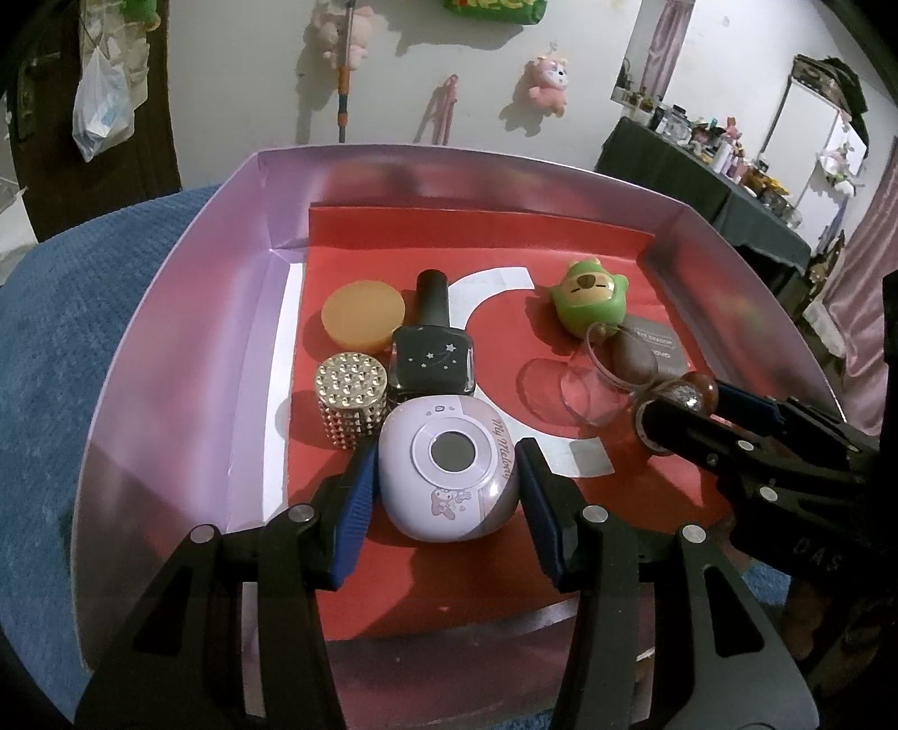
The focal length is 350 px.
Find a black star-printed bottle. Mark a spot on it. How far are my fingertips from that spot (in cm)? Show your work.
Where the fingertips would meet: pixel (444, 449), depth: about 13.1 cm
Black star-printed bottle: pixel (433, 348), depth: about 13.9 cm
Forward = object depth - fingertip depth = 13.9 - 13.1 = 0.8 cm
Right of the fingertips: about -0.5 cm
Down from the fingertips: about -3.9 cm
Distance = sqrt(forward^2 + right^2 + down^2) = sqrt(0.8^2 + (-0.5)^2 + (-3.9)^2) = 4.0 cm
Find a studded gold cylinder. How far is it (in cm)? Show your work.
Position in the image: (351, 395)
Edges: (318, 401), (386, 399)
Span in the image = sqrt((386 - 318)^2 + (401 - 399)^2) = 68 px
Physical span: about 2.3 cm
Depth = focal length * physical span / span in the image = 350 * 2.3 / 68 = 11.8 cm
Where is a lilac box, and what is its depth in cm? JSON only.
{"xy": [186, 314], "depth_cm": 9.7}
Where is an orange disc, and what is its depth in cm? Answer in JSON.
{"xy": [363, 311], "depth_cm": 15.0}
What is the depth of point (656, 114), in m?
1.004
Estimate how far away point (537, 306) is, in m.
0.197
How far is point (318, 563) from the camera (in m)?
0.064
